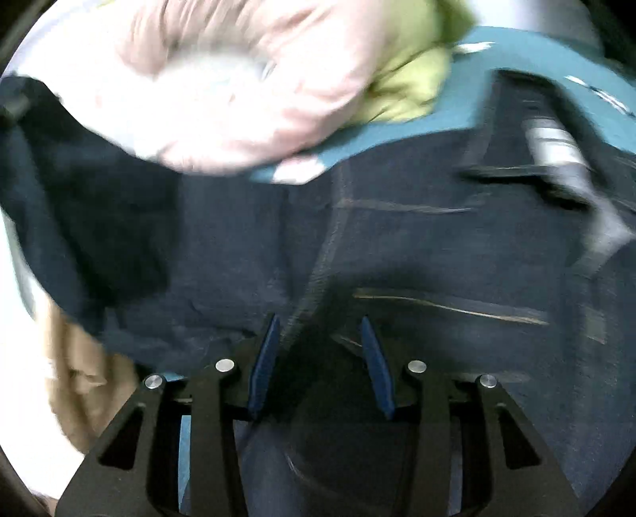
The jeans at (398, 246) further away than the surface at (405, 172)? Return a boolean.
False
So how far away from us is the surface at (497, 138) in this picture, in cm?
15.6 centimetres.
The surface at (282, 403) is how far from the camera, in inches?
5.7 inches.
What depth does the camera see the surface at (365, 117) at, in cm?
26.2 centimetres.
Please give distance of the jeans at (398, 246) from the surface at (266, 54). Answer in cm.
23.6 centimetres.
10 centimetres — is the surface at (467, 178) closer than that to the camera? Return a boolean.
False
